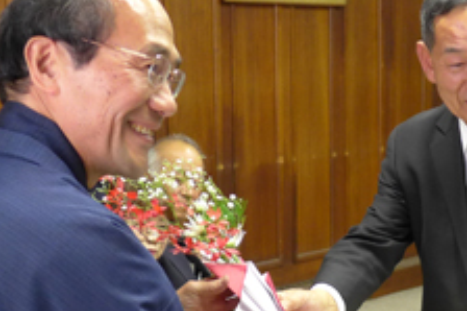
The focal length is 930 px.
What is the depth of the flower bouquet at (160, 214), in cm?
187.4
